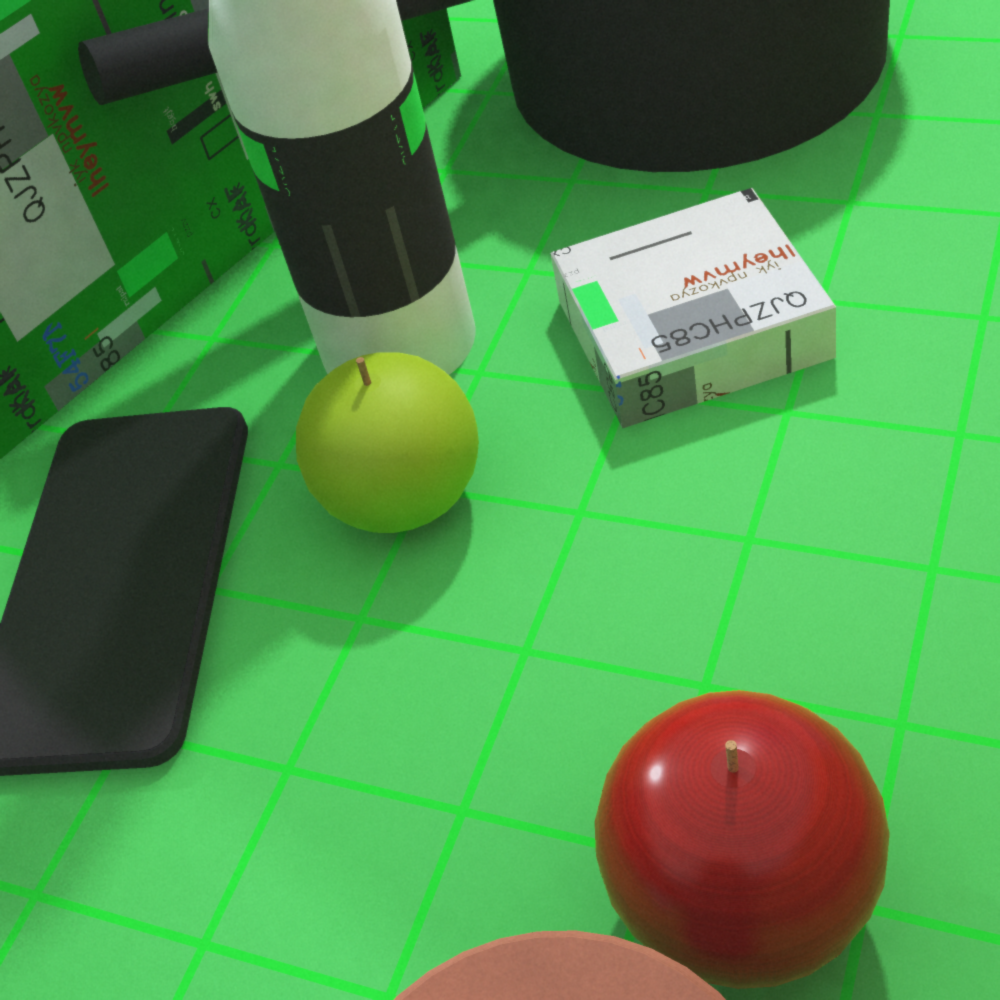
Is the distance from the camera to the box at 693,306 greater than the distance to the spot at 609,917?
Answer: yes
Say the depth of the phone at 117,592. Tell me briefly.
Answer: 0.49 m from the camera.
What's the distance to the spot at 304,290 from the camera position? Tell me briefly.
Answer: Depth: 0.51 m.
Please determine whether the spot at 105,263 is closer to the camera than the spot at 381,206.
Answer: no
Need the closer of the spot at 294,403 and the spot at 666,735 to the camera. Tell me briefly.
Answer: The nearer one is the spot at 666,735.
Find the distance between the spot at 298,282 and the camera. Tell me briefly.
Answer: About 0.51 m from the camera.
